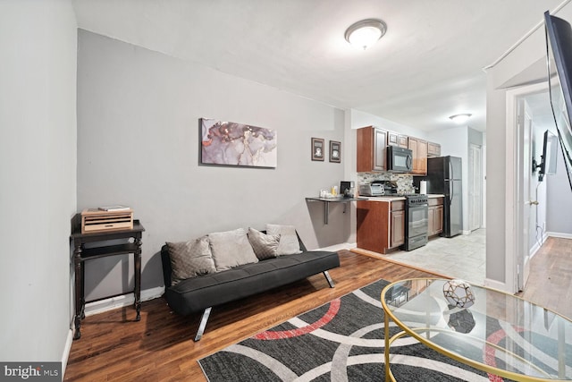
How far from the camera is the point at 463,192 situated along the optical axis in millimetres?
5566

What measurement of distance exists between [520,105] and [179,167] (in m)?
3.72

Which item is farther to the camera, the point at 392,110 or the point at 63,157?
the point at 392,110

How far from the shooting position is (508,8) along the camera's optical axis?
184 centimetres

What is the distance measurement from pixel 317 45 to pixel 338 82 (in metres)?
0.94

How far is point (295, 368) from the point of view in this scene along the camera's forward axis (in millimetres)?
1499

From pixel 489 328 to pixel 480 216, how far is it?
19.9 ft

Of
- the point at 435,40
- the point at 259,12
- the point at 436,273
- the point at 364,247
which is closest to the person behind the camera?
the point at 259,12

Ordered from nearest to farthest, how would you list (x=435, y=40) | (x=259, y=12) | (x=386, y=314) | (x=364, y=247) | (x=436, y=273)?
(x=386, y=314) → (x=259, y=12) → (x=435, y=40) → (x=436, y=273) → (x=364, y=247)

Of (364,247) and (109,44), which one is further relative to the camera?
(364,247)

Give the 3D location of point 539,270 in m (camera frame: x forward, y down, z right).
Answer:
(3.27, 1.10, 3.51)

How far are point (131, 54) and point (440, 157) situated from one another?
18.7 ft

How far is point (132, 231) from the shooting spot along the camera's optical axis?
1918 millimetres

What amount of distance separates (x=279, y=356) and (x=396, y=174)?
184 inches

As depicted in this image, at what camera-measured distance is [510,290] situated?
251cm

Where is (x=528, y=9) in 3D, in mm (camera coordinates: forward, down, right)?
(1846, -1419, 1898)

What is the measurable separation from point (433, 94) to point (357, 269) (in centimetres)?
289

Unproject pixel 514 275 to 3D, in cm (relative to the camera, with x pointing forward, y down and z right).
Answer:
(252, 91, 244)

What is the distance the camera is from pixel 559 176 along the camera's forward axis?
540 cm

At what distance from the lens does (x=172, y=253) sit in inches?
87.2

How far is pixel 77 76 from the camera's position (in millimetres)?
2053

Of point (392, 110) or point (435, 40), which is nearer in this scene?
point (435, 40)

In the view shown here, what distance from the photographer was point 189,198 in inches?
103
